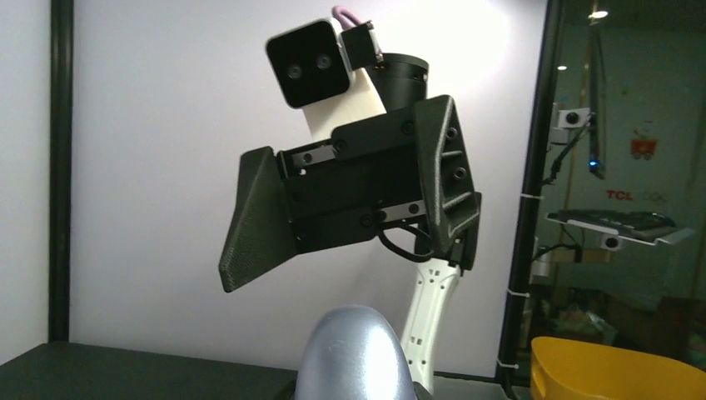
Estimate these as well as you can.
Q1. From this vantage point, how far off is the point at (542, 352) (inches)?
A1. 29.0 in from the camera.

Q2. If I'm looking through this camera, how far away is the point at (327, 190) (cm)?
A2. That's 21.9 cm.

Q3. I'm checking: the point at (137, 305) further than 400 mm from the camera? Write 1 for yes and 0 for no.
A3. 1

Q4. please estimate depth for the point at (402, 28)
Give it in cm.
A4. 73.7 cm from the camera.

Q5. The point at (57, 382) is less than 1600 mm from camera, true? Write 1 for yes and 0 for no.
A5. 1

